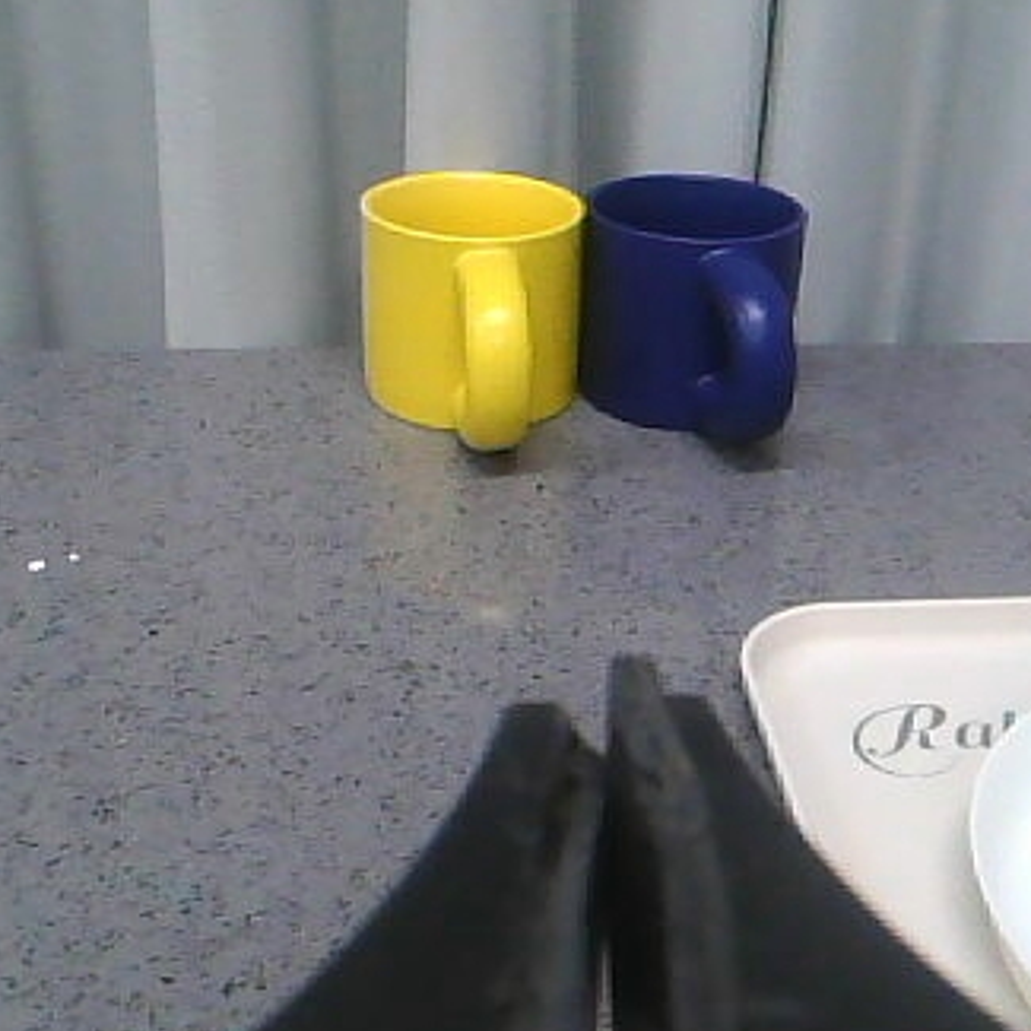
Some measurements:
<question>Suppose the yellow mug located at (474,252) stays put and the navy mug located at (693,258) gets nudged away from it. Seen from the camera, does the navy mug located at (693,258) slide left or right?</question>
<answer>Right.</answer>
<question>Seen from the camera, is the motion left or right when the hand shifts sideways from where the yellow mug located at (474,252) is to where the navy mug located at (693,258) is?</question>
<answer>Right.</answer>
